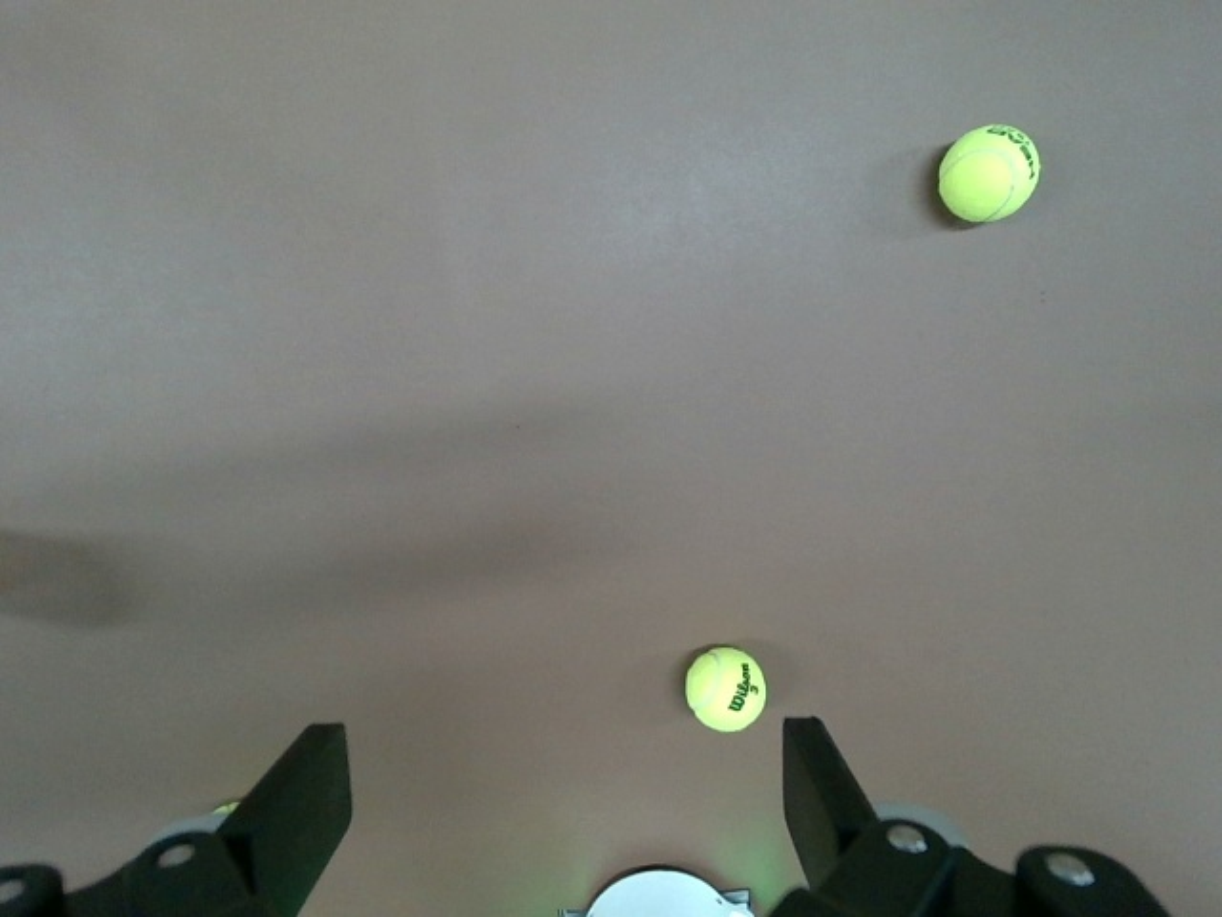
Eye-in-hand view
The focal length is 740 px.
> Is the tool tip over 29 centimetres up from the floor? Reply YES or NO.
YES
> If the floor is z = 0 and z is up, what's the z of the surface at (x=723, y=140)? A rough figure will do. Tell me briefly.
It's 0 centimetres up.
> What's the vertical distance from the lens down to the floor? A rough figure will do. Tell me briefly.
It's 61 centimetres up.
